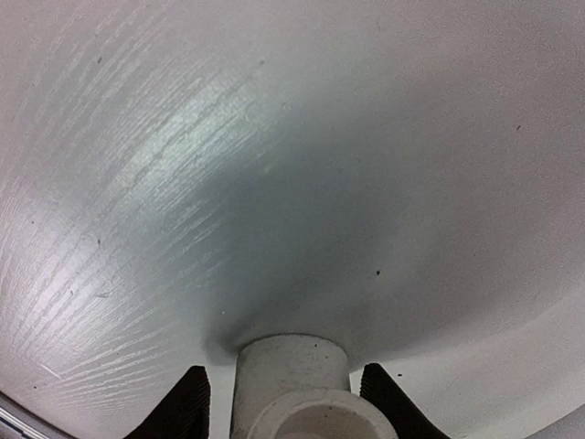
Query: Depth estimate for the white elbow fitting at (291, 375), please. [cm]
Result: ~7.5 centimeters
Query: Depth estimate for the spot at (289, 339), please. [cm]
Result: ~8.9 centimeters
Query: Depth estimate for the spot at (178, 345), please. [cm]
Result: ~9.5 centimeters
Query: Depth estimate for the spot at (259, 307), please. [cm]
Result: ~8.4 centimeters
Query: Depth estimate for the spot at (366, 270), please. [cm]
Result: ~7.7 centimeters
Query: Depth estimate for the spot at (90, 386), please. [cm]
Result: ~12.2 centimeters
